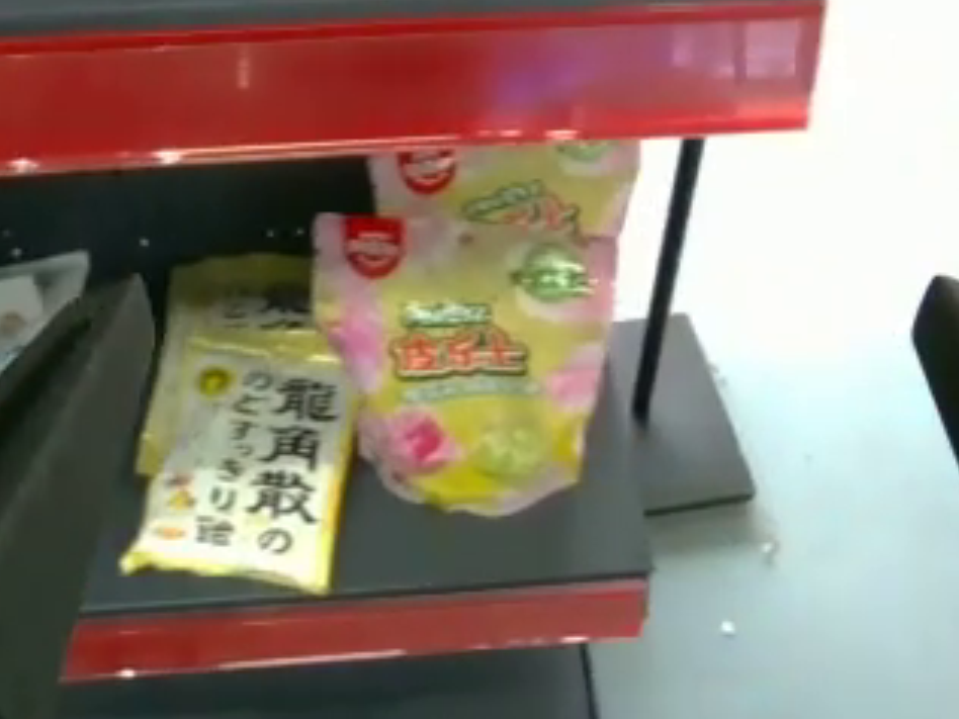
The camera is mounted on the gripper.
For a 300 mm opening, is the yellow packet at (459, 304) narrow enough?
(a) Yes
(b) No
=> (a) Yes
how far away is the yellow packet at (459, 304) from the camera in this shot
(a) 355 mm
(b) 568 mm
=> (b) 568 mm
